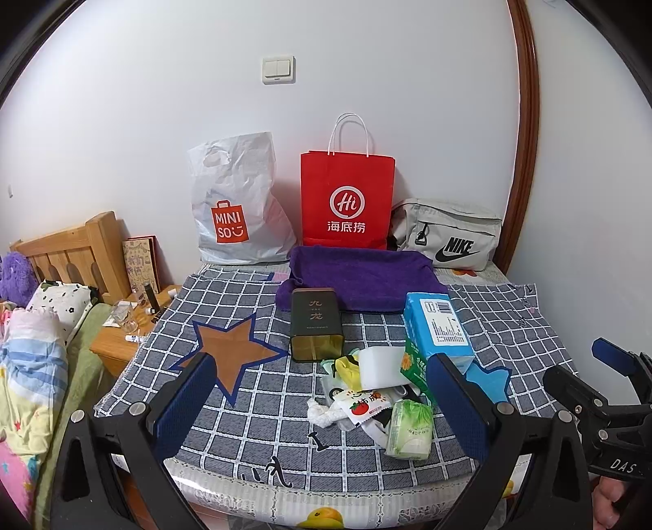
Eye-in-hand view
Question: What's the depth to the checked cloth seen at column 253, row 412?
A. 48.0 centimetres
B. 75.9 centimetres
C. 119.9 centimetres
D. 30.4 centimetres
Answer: D. 30.4 centimetres

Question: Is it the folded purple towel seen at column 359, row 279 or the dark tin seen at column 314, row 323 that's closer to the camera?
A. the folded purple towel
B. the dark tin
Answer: B. the dark tin

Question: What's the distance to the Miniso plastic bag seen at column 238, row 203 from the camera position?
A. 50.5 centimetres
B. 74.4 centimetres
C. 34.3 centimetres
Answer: A. 50.5 centimetres

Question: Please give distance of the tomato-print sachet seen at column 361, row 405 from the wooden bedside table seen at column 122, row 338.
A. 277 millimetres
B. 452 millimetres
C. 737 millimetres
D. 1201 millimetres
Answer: C. 737 millimetres

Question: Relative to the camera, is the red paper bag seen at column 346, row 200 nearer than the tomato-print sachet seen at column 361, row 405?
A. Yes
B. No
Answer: B. No

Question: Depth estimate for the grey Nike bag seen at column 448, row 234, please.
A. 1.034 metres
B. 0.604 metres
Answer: B. 0.604 metres

